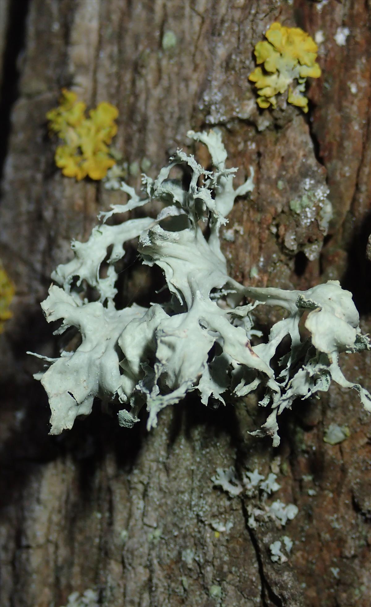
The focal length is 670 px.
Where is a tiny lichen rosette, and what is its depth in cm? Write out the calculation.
Location: (83, 137)
Edge pixels: (71, 91), (91, 178)
Span in pixels = √((91 - 71)² + (178 - 91)²) = 89 px
Real span ≈ 1.2 cm
Depth = focal length · real span / span in pixels = 670 · 1.2 / 89 = 9.0 cm
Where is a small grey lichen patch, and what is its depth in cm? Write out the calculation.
Location: (256, 492)
Edge pixels: (217, 468), (292, 519)
Span in pixels = √((292 - 217)² + (519 - 468)²) = 91 px
Real span ≈ 1.1 cm
Depth = focal length · real span / span in pixels = 670 · 1.1 / 91 = 8.1 cm
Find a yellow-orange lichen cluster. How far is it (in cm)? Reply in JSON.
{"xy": [284, 65], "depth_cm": 8.2}
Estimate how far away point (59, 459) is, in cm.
9.4
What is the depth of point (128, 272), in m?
0.088
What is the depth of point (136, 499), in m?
0.087
